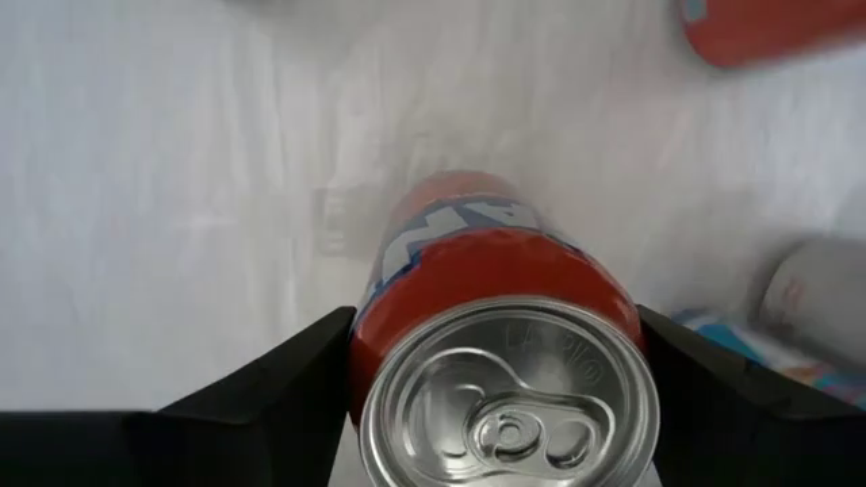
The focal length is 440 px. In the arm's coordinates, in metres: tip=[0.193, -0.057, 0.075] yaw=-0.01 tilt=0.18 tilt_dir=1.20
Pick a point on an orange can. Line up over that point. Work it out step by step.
Orange can: at (501, 337)
Spot straight below the gripper: (477, 324)
Offset right in the picture ≈ -0.001 m
Offset up in the picture ≈ 0.009 m (measured in the arm's xy plane; from this camera angle, the point appears below the landing spot)
Picture right, in the arm's axes = (cos(yaw), sin(yaw)) = (cos(-0.01), sin(-0.01)) = (1.000, -0.010)
Picture up, in the arm's axes = (-sin(yaw), cos(yaw)) = (0.010, 1.000)
Move = offset right × picture right + offset up × picture up = -0.001 × (1.000, -0.010) + 0.009 × (0.010, 1.000) = (-0.001, 0.009) m
New position = tip + move = (0.193, -0.057) + (-0.001, 0.009) = (0.192, -0.048) m
Length of the move = √((-0.001)² + 0.009²) = 0.009 m
Lined up already (within 0.02 m)? 0.009 < 0.02, so yes
